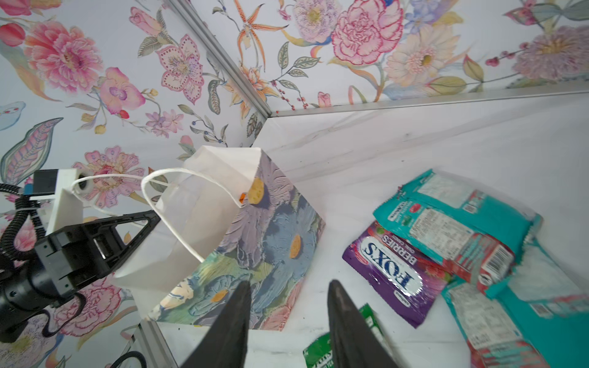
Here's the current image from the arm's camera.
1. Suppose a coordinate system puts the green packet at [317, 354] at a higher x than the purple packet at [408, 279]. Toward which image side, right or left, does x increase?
Left
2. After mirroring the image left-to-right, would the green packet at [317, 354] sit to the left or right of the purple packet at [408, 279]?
Right
